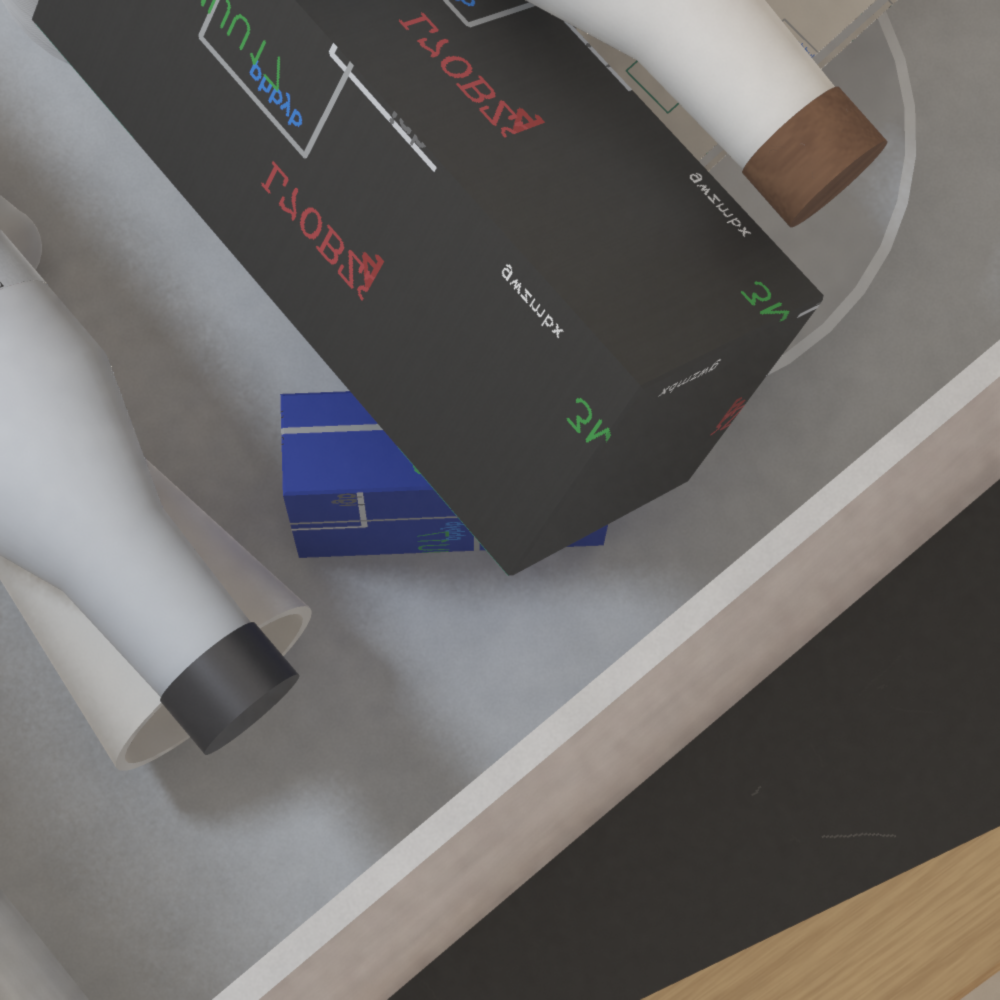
Estimate the distance from the camera to point (103,901). Measure in cm.
72.6
So how far away from us is point (163,821) in this picture, in cm?
73.2
Given point (234,273) and point (241,75), return the one closer to the camera.
point (241,75)
If I'm looking through this camera, how far away is point (913,686), in cm?
74.7
